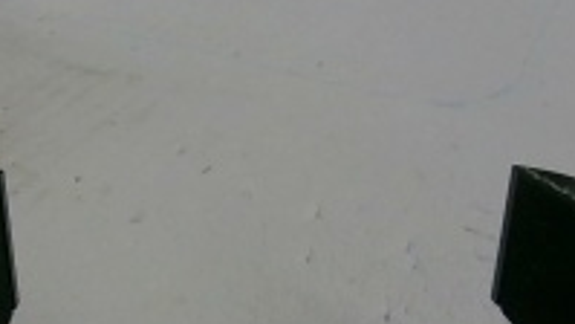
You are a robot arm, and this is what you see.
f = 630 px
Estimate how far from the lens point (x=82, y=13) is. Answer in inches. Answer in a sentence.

Point (x=82, y=13) lies at roughly 12.9 inches from the camera.

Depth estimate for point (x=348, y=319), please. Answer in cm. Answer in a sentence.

Measured from the camera, point (x=348, y=319) is 16.4 centimeters away.

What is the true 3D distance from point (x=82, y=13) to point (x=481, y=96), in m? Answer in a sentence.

Measured point to point, point (x=82, y=13) and point (x=481, y=96) are 0.204 meters apart.

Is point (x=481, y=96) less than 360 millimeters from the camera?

yep

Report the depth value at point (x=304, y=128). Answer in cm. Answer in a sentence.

The range from the camera to point (x=304, y=128) is 23.7 centimeters.

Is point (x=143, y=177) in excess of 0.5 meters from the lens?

nope

